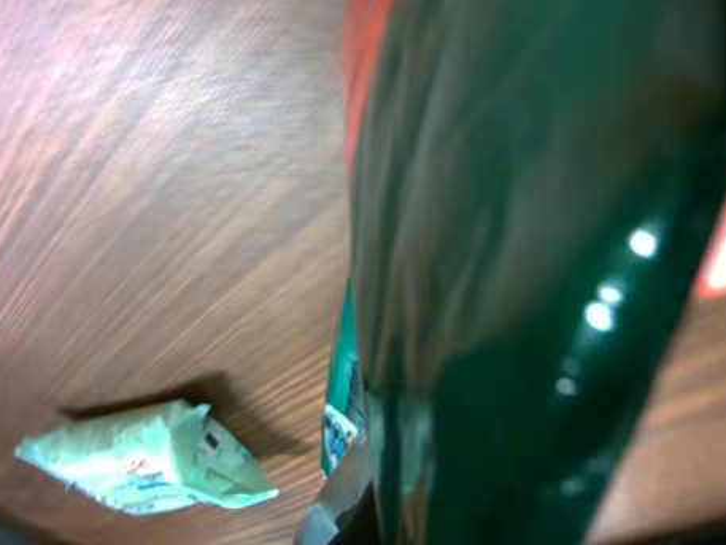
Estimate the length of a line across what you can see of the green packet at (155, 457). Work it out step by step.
True size: about 11.6 cm
Endpoints: (34, 466), (248, 451)
Size in the image = sqrt((248 - 34)^2 + (466 - 451)^2) = 215 px
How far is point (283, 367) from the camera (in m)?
0.25
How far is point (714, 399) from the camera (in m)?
0.23
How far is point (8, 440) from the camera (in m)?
0.32
